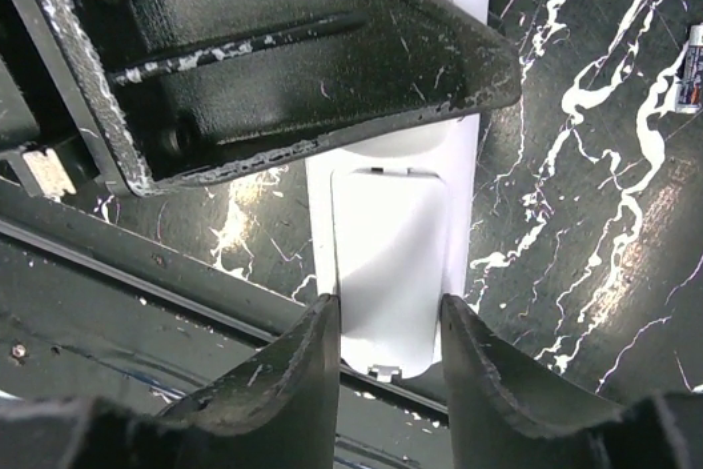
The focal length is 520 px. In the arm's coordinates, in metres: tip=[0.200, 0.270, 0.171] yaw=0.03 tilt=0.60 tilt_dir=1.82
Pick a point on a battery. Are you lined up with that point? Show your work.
Battery: pixel (702, 35)
Where the gripper would land if lowered straight down: (391, 309)
Error right in the image ≈ 0.130 m
Error up in the image ≈ 0.085 m
Image right, in the arm's axes = (cos(yaw), sin(yaw)) = (cos(0.03), sin(0.03)) = (1.000, 0.030)
Image up, in the arm's axes = (-sin(yaw), cos(yaw)) = (-0.030, 1.000)
Move = error right × image right + error up × image up = 0.130 × (1.000, 0.030) + 0.085 × (-0.030, 1.000) = (0.127, 0.089) m
New position = tip + move = (0.200, 0.270) + (0.127, 0.089) = (0.327, 0.359) m
Distance to move = √(0.127² + 0.089²) = 0.155 m
Lined up (within 0.02 m)? 0.155 ≥ 0.02, so no
